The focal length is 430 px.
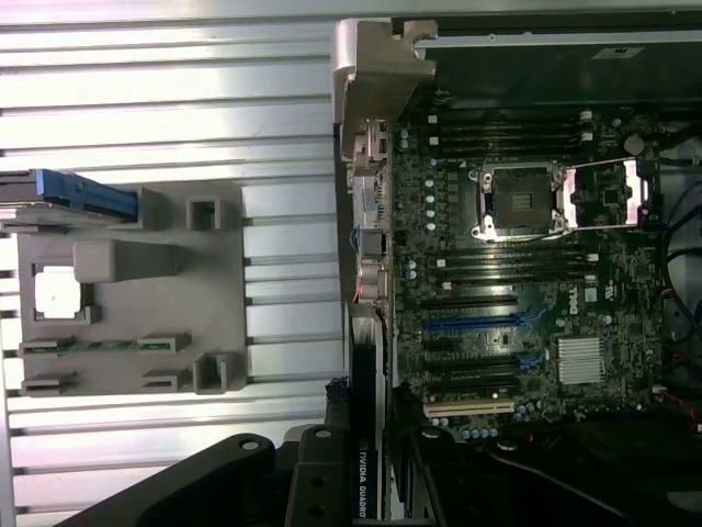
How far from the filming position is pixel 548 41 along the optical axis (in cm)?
27.0

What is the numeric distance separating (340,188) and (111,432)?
33.8 cm

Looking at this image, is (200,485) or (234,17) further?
(234,17)

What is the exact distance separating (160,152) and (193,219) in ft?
0.31

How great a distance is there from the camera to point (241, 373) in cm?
43.3

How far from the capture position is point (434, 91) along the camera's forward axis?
0.37 m

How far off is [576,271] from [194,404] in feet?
1.33

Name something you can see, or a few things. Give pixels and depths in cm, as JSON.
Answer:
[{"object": "gpu", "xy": [366, 417], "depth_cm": 14.0}]

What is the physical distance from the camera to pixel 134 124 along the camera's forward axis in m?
0.43

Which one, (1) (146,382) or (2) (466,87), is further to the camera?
(1) (146,382)

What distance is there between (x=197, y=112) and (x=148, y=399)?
11.53 inches

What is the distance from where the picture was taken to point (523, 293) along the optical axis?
0.42 meters

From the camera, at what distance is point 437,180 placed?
16.42 inches

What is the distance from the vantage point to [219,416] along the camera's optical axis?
43.9cm

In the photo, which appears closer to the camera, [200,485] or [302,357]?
[200,485]

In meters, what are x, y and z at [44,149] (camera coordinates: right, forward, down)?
(-0.305, 0.427, -0.119)

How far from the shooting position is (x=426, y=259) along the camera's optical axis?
41.8 cm

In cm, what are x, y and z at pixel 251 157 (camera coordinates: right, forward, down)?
(-9.8, 43.2, -11.1)
